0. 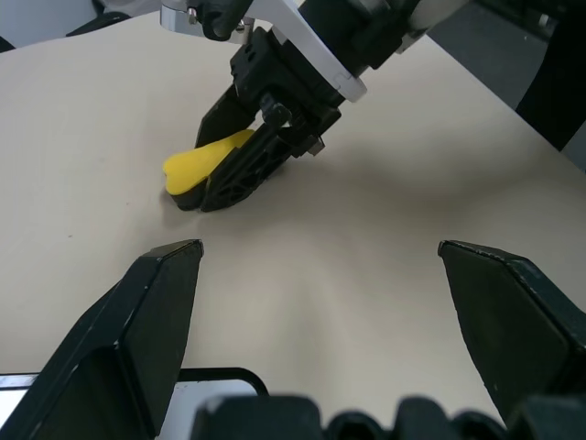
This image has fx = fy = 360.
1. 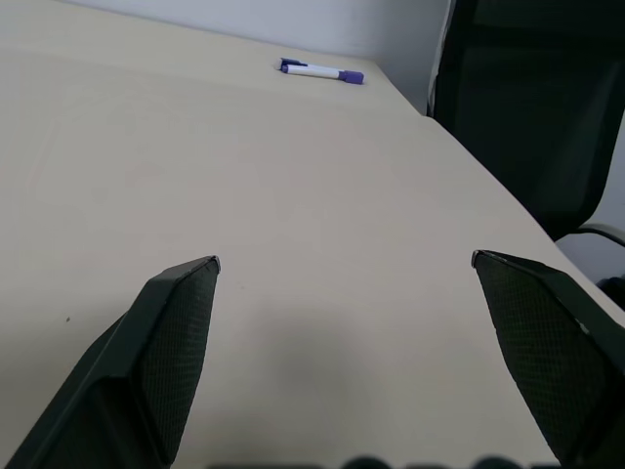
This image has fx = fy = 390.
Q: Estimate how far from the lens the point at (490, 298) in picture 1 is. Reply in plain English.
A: The point at (490, 298) in picture 1 sits 97 millimeters from the camera.
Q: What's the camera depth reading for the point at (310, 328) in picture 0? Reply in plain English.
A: From the look of it, the point at (310, 328) in picture 0 is 169 millimeters from the camera.
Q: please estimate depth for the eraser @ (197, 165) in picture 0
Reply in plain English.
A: The image puts the eraser @ (197, 165) in picture 0 at a depth of 223 millimeters.
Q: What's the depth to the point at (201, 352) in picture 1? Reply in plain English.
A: The point at (201, 352) in picture 1 is at a depth of 91 millimeters.
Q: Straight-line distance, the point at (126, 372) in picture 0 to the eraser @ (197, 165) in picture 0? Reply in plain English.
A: The segment joining the point at (126, 372) in picture 0 and the eraser @ (197, 165) in picture 0 has a length of 176 millimeters.
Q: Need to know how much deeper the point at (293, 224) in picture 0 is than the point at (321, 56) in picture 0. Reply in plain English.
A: The distance from the camera to the point at (293, 224) in picture 0 exceeds that to the point at (321, 56) in picture 0 by 49 millimeters.
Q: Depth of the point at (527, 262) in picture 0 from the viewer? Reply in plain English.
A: The z-distance from the camera to the point at (527, 262) in picture 0 is 75 millimeters.
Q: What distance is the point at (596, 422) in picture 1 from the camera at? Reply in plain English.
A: The point at (596, 422) in picture 1 appears at a camera distance of 63 millimeters.
